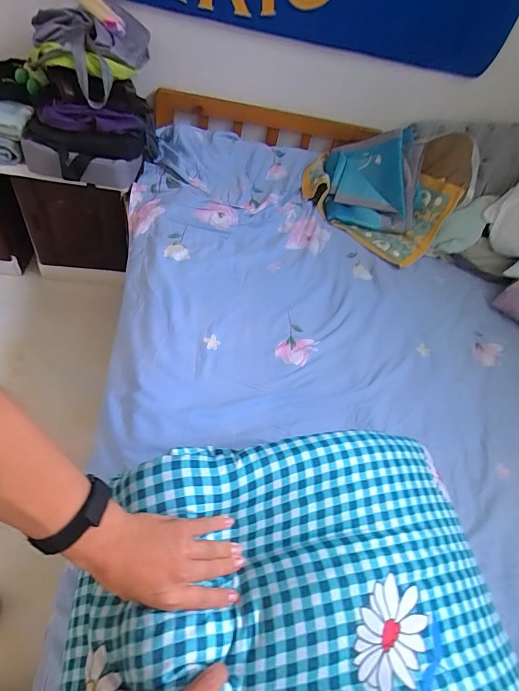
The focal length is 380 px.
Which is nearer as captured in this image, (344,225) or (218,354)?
(218,354)

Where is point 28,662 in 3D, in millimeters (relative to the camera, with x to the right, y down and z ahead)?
(-540, 741, 882)

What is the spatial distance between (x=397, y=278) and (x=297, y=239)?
0.33 m

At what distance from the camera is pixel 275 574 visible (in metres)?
0.43

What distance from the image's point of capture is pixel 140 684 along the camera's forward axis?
358 mm

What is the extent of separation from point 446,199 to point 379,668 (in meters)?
1.25

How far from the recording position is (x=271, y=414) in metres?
0.83

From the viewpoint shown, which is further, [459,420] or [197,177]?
[197,177]

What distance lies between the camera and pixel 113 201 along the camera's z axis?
1288mm

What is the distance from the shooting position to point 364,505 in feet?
1.57

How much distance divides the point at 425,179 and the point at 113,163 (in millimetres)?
993

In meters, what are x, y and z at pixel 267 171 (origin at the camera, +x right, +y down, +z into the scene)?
(0.028, -0.613, 1.330)

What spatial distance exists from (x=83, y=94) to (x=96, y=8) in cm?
25.0

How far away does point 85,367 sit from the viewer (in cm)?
162.6

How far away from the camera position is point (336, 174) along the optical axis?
129.8 cm

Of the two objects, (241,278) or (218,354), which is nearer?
(218,354)

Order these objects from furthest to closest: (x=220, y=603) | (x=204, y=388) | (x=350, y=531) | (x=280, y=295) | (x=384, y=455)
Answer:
(x=280, y=295), (x=204, y=388), (x=384, y=455), (x=350, y=531), (x=220, y=603)

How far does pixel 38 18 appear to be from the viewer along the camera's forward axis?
4.009 ft

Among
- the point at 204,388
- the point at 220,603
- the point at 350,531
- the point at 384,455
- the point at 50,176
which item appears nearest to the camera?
the point at 220,603

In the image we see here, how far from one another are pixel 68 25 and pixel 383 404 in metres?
1.39

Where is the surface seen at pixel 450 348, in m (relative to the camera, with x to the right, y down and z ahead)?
(0.530, 0.007, 1.046)

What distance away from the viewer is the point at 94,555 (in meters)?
0.34

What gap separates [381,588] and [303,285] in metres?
0.80
